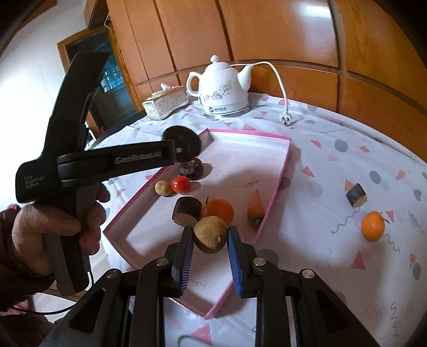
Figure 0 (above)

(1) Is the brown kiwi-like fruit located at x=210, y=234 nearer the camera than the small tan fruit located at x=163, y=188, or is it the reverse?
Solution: The brown kiwi-like fruit
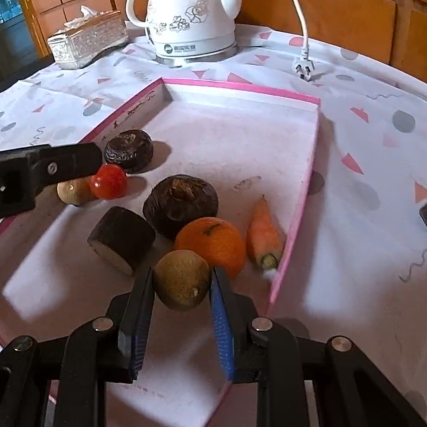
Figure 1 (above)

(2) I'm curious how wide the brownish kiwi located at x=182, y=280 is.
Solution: ~26 millimetres
